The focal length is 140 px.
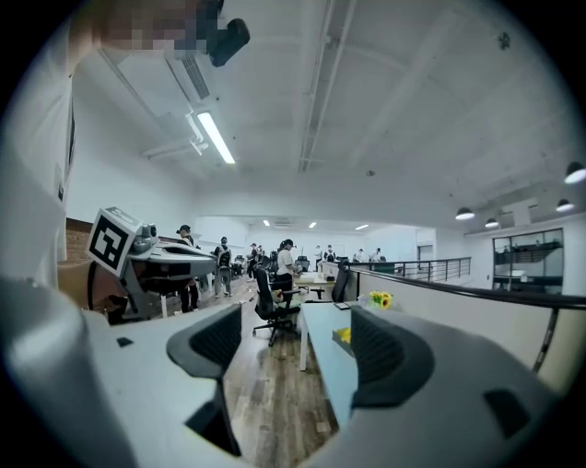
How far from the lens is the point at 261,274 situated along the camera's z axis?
5.649ft

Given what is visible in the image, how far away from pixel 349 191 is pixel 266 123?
2537 millimetres

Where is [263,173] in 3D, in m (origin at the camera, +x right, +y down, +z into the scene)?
(-0.761, -1.584, 3.432)

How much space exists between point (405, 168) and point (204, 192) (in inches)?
222.23

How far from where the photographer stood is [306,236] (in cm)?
509.5

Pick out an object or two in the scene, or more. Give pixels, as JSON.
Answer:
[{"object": "yellow tray", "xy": [344, 335]}]

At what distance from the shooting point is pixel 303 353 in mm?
1126

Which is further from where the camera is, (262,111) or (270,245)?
(270,245)

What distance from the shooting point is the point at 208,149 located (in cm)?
236.7

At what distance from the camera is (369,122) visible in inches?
76.10

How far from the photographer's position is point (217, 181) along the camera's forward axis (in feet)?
11.051

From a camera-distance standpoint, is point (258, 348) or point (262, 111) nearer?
point (258, 348)

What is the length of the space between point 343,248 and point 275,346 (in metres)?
4.316

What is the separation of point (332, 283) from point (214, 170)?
3777 millimetres

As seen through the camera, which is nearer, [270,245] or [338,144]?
[338,144]

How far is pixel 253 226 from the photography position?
198.45 inches

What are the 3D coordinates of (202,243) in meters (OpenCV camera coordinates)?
(-2.634, 0.277, 3.610)

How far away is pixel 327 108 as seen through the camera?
1.787 metres
